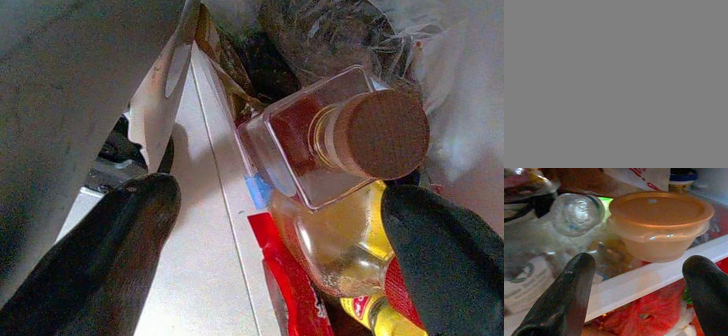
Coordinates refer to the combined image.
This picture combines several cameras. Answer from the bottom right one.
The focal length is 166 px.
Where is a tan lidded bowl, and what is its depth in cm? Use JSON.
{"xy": [659, 223], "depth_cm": 15.7}
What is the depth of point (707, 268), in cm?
8.1
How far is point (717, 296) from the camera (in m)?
0.07
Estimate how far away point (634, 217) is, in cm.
16.7
